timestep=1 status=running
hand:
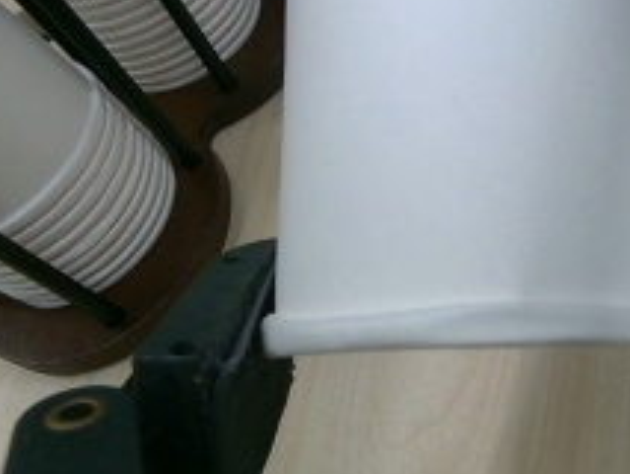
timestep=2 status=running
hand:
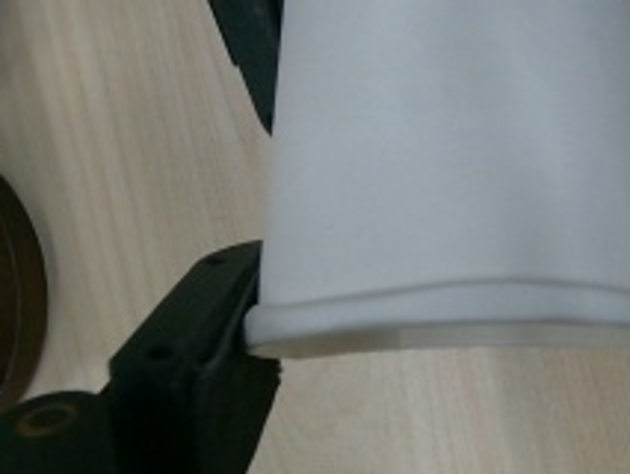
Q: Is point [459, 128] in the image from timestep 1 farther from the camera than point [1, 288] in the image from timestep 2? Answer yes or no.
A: no
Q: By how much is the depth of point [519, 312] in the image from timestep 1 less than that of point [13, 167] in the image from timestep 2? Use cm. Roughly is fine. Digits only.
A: 16
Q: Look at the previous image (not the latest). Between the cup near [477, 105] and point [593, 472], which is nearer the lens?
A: cup near [477, 105]
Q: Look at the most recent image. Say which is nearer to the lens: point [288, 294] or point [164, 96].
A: point [288, 294]
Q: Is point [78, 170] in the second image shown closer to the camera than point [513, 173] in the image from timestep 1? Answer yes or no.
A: no
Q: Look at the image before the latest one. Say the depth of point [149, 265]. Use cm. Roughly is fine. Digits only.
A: 23
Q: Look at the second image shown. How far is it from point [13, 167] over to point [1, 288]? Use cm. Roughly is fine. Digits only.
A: 4
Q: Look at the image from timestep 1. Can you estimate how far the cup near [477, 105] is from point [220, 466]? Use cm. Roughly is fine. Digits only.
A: 4
